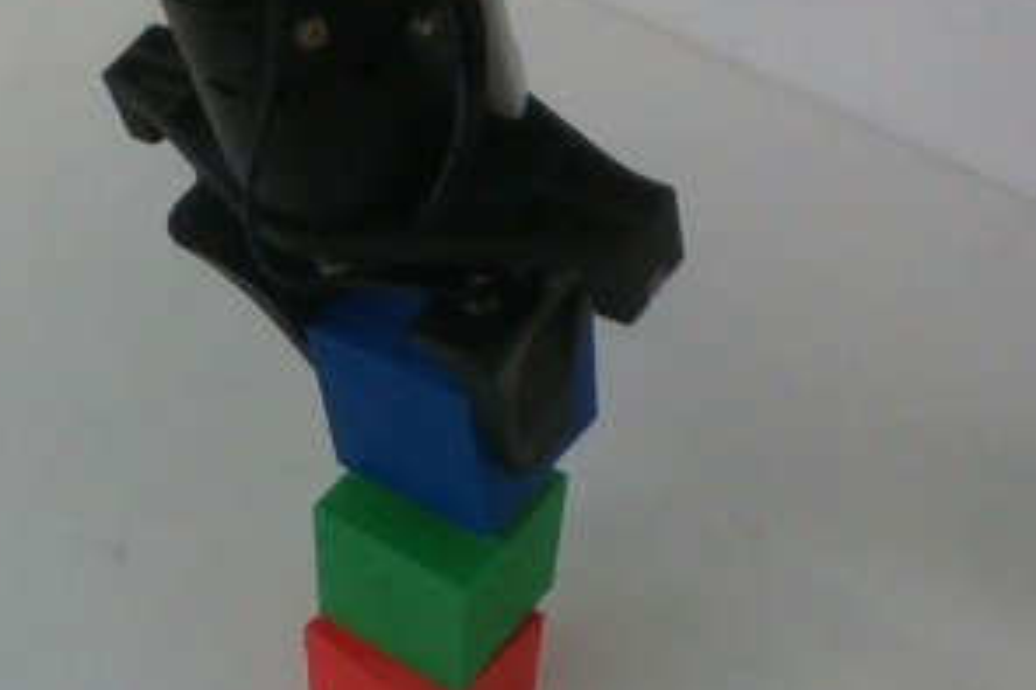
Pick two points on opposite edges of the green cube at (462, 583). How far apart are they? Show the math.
Physical span ~ 6.4 cm
Edges: (320, 583), (551, 583)
Span in pixels = 551 - 320 = 231 px
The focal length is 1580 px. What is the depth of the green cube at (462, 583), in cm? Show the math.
Distance from the camera = focal length * physical span / span in pixels = 1580 * 6.4 / 231 = 43.8 cm
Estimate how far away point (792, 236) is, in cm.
61.7
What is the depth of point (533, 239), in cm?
29.6
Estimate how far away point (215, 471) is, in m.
0.553
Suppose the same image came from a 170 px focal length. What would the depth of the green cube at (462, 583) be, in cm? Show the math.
Distance from the camera = focal length * physical span / span in pixels = 170 * 6.4 / 231 = 4.7 cm
